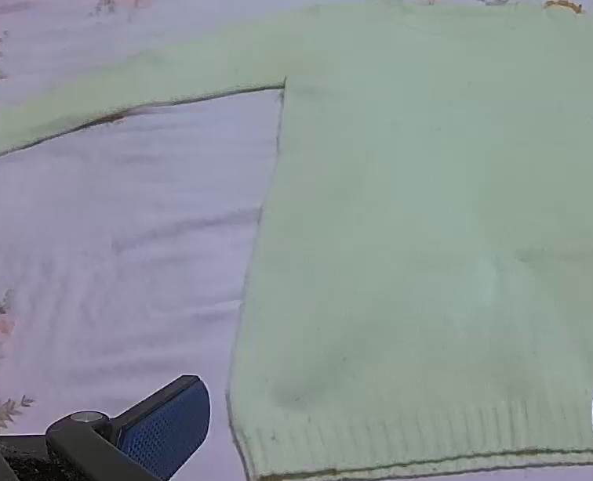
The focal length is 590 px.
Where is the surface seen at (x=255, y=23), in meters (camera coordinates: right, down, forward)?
(-0.055, -0.253, 0.658)

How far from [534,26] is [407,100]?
225 mm

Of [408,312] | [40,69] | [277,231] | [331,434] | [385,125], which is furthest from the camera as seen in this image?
[40,69]

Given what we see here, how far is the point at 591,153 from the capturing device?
44.4cm

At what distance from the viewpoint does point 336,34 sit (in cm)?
62.3

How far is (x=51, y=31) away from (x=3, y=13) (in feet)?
0.395

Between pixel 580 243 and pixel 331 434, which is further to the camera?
pixel 580 243

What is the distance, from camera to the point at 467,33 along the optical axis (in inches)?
23.79

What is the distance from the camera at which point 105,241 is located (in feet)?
1.435

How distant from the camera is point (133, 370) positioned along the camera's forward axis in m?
0.356

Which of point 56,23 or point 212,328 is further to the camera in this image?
point 56,23

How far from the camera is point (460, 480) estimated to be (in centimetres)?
28.2

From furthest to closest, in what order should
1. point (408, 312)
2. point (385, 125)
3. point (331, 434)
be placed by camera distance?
point (385, 125) → point (408, 312) → point (331, 434)

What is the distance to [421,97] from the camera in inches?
20.53

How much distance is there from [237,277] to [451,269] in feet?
0.473

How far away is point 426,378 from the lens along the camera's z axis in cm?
32.6

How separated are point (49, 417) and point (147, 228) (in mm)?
163

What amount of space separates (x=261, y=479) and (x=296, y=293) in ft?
0.419

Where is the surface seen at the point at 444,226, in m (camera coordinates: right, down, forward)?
(0.104, -0.010, 0.407)

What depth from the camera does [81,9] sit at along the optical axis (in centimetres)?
72.5

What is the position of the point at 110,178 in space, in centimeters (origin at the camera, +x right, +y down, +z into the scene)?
(-16.2, -5.3, 48.9)

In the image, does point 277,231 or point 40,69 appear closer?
point 277,231

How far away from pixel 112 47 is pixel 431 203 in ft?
1.460
